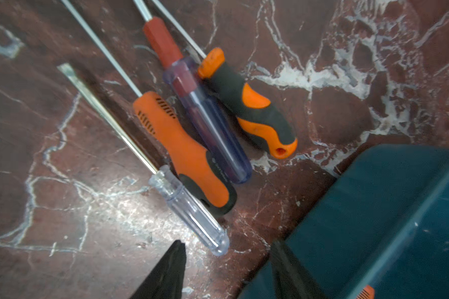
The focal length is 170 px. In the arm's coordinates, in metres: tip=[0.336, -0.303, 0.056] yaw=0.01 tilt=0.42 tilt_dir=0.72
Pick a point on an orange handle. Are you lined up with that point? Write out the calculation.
Orange handle: at (202, 176)
Spot straight below the gripper: (214, 216)
Offset right in the picture ≈ -0.011 m
Offset up in the picture ≈ 0.035 m
Picture right, in the arm's axes = (cos(yaw), sin(yaw)) = (cos(0.01), sin(0.01)) = (1.000, 0.010)
Picture up, in the arm's axes = (-sin(yaw), cos(yaw)) = (-0.010, 1.000)
Move = offset right × picture right + offset up × picture up = -0.011 × (1.000, 0.010) + 0.035 × (-0.010, 1.000) = (-0.011, 0.035) m
Target = tip + move = (0.336, -0.303) + (-0.011, 0.035) = (0.325, -0.268) m
Length of the move = √((-0.011)² + 0.035²) = 0.037 m
Lined up (within 0.02 m)? 0.037 ≥ 0.02, so no
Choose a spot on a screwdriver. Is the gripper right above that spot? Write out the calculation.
Screwdriver: at (266, 126)
Spot straight below the gripper: (214, 216)
Offset right in the picture ≈ 0.031 m
Offset up in the picture ≈ 0.062 m
Picture right, in the arm's axes = (cos(yaw), sin(yaw)) = (cos(0.01), sin(0.01)) = (1.000, 0.010)
Picture up, in the arm's axes = (-sin(yaw), cos(yaw)) = (-0.010, 1.000)
Move = offset right × picture right + offset up × picture up = 0.031 × (1.000, 0.010) + 0.062 × (-0.010, 1.000) = (0.030, 0.062) m
Target = tip + move = (0.336, -0.303) + (0.030, 0.062) = (0.366, -0.241) m
Length of the move = √(0.030² + 0.062²) = 0.069 m
Lined up (within 0.02 m)? 0.069 ≥ 0.02, so no
